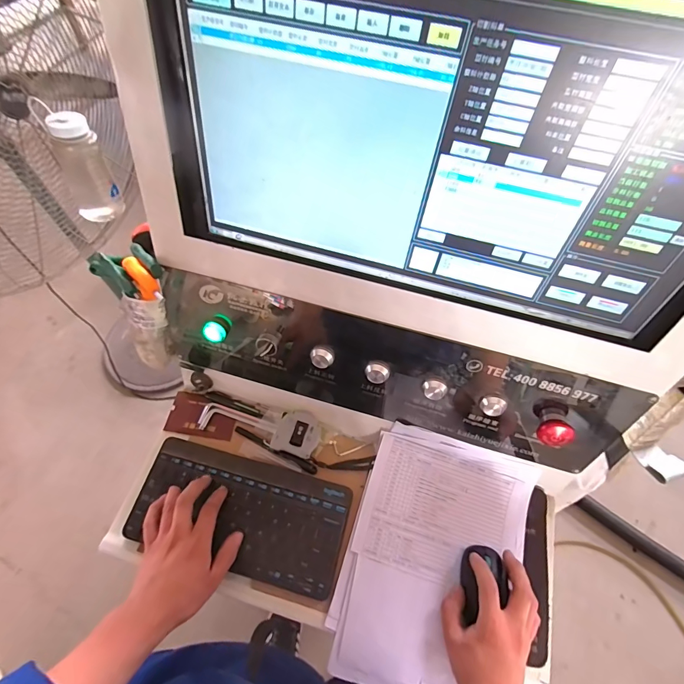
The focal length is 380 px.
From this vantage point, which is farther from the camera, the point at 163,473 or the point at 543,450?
the point at 543,450

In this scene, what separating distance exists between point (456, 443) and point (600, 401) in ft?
0.62

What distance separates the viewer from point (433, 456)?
54.9 centimetres

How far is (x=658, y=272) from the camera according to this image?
13.59 inches

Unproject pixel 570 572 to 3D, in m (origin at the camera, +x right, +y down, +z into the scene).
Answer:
(0.777, 0.783, 1.298)

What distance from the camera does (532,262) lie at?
37.0 cm

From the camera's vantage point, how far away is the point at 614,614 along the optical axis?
4.065 feet

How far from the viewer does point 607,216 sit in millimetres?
327

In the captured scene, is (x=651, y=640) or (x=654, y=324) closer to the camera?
(x=654, y=324)

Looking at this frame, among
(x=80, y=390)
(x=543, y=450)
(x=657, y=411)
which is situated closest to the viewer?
(x=657, y=411)

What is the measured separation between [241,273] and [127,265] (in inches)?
5.97

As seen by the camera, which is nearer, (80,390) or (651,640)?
(651,640)

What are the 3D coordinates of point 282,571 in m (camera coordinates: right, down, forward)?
(-0.076, 0.292, 0.487)

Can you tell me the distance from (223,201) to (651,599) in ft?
5.60

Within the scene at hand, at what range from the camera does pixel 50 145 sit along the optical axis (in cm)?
75.8

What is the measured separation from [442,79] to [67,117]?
2.630 feet

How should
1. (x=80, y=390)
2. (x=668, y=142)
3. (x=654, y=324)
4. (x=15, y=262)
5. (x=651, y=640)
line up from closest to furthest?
1. (x=668, y=142)
2. (x=654, y=324)
3. (x=15, y=262)
4. (x=651, y=640)
5. (x=80, y=390)

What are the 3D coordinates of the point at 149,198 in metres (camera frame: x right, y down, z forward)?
(-0.211, -0.157, 0.418)

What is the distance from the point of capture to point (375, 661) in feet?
1.51

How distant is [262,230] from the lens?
43.0 centimetres

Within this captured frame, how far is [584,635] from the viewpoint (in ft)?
4.06

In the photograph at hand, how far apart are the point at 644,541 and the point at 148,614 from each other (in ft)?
5.09

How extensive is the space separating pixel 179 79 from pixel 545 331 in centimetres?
43.9
